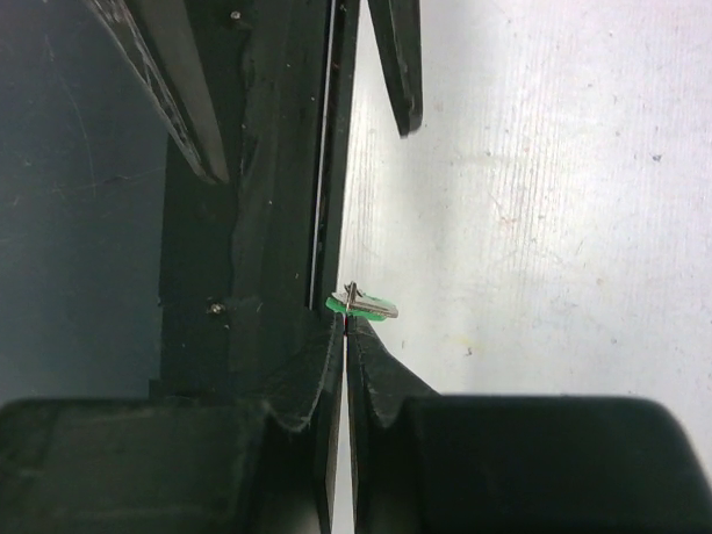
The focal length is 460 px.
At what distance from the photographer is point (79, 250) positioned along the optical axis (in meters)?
0.412

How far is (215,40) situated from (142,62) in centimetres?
31.9

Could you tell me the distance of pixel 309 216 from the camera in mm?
370

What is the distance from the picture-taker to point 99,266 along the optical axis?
1.339 ft

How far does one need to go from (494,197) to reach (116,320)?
1.110 feet

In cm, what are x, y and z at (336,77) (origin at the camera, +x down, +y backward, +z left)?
(-15.1, -36.2, 1.6)

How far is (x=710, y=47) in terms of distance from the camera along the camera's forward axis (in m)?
0.308

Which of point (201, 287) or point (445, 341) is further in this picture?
point (201, 287)

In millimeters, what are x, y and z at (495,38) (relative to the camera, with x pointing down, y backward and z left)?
(-168, -336, -103)

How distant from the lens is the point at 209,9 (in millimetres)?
377

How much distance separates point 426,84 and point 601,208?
0.157 meters

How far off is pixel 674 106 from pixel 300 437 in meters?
0.371

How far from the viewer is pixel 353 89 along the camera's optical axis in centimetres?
35.9

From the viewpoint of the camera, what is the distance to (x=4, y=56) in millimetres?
422

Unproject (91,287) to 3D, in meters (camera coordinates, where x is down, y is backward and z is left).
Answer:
(0.018, -0.410, 0.240)

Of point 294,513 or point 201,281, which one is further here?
point 201,281

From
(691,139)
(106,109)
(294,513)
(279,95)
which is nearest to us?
(294,513)

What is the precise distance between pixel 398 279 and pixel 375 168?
0.287 feet

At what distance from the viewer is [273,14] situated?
368 millimetres

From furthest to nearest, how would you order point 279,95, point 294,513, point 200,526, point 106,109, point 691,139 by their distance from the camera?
point 106,109, point 279,95, point 691,139, point 294,513, point 200,526

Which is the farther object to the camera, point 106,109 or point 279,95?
point 106,109

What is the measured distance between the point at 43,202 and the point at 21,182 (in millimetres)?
31

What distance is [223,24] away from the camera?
1.233 ft
